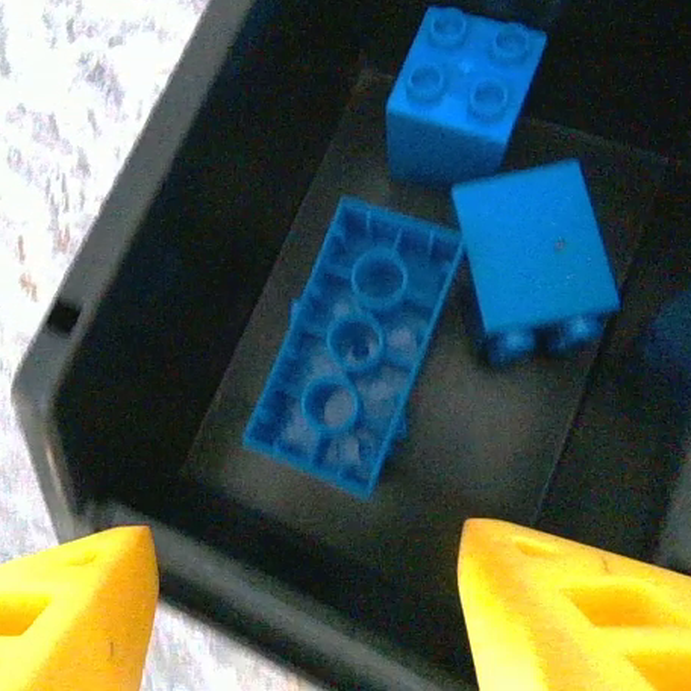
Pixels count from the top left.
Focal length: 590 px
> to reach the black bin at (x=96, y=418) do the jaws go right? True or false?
False
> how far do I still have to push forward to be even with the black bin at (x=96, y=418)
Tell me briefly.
Still 0.036 metres.
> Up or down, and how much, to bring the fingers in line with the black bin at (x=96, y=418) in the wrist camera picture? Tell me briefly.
Just 0.001 metres up.
